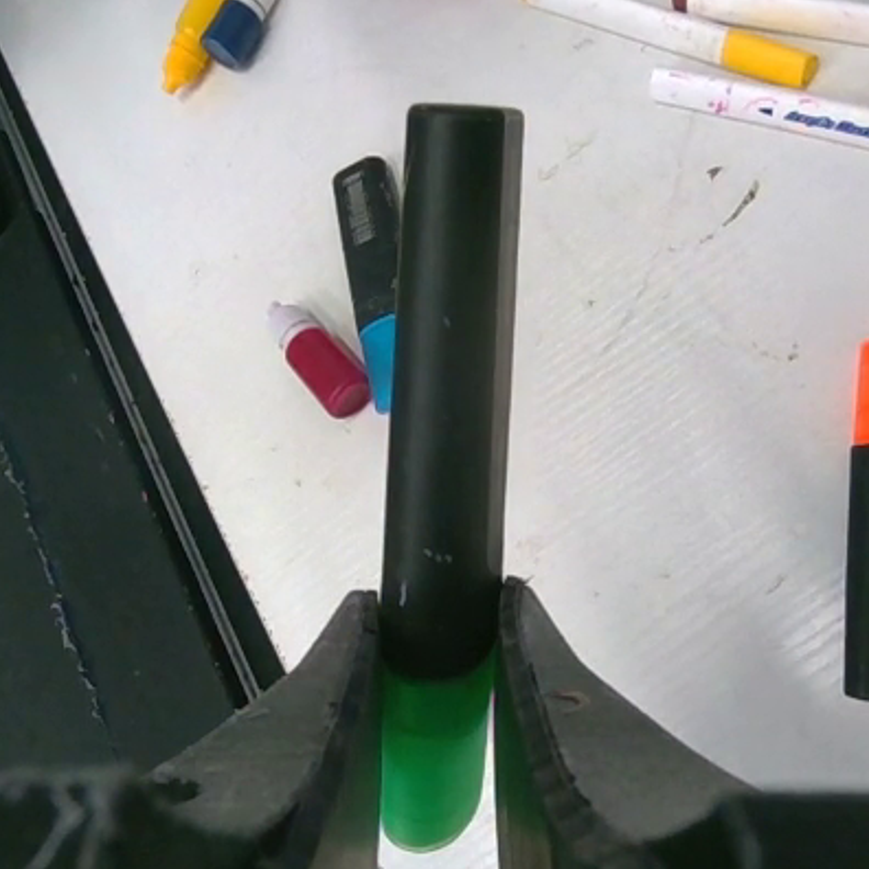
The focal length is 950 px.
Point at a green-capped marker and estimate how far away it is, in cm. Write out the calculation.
Pixel: (444, 514)
Edge pixels: (426, 851), (468, 108)
Span in pixels = sqrt((468 - 426)**2 + (851 - 108)**2) = 744 px
Real span ~ 9.8 cm
Depth = focal length * real span / span in pixels = 950 * 9.8 / 744 = 12.5 cm
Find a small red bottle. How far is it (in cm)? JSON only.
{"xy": [321, 360], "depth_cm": 36.0}
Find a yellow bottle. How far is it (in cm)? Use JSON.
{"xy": [185, 60], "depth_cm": 42.8}
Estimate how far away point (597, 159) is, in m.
0.343
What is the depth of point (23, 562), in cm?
43.6
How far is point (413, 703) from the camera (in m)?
0.125
